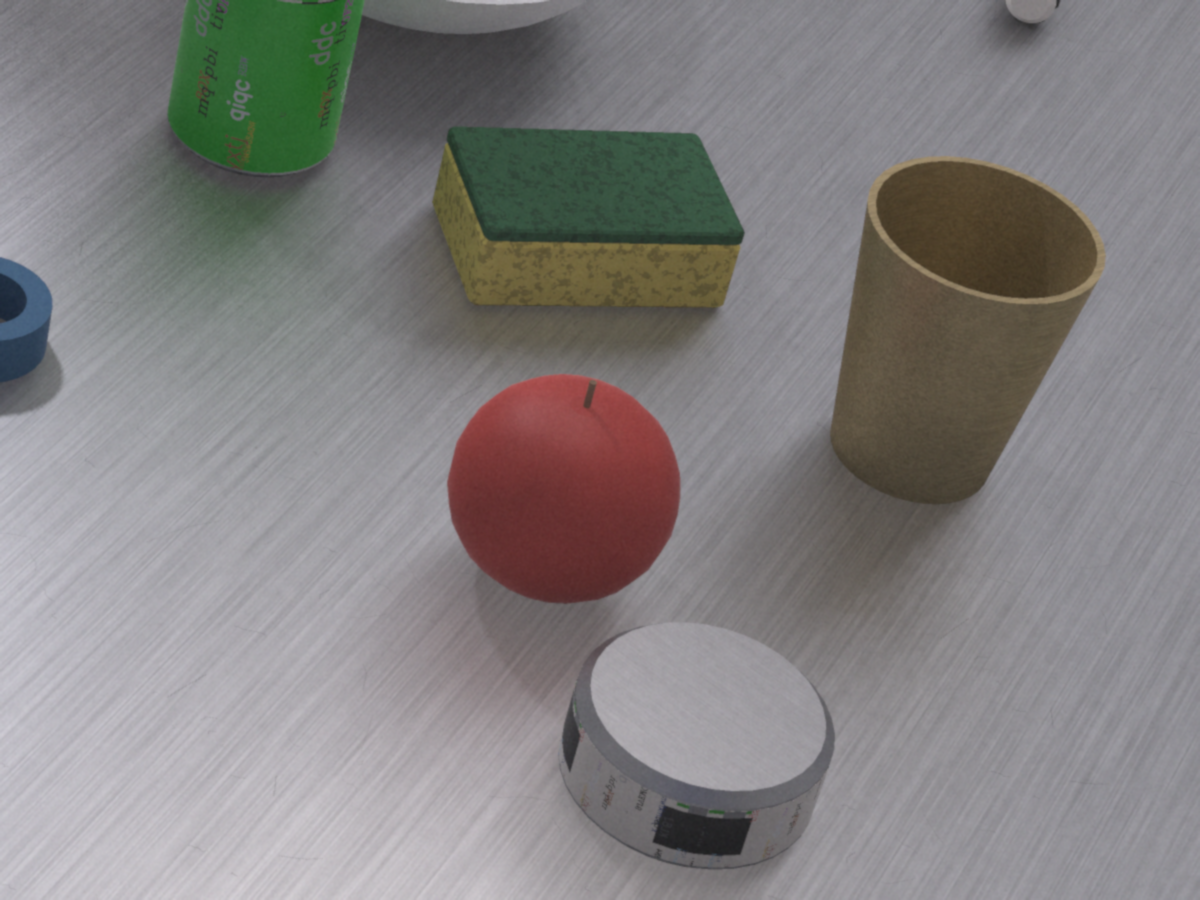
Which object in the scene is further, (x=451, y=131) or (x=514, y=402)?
(x=451, y=131)

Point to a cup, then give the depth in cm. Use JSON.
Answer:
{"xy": [945, 340], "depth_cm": 123.6}

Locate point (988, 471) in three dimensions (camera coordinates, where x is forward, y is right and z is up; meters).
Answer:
(1.298, 0.142, -0.008)

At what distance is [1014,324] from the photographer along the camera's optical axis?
122.9cm

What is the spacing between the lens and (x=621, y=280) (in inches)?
52.61

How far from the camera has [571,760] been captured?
1.126 metres

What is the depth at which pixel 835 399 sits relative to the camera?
1.304m

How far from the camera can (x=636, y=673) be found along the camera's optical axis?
1134mm

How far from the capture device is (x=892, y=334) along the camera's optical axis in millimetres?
1248

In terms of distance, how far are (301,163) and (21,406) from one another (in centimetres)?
18.6

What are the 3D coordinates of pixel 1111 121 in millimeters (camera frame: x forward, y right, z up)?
(1531, 221, 142)

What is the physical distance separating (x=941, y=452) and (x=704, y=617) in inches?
4.64

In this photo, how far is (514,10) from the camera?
1421 millimetres

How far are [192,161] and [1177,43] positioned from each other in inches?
19.03

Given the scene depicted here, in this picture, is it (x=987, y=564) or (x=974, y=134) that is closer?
(x=987, y=564)

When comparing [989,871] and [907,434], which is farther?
[907,434]

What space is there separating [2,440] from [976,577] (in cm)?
34.6

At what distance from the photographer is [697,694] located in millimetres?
1132
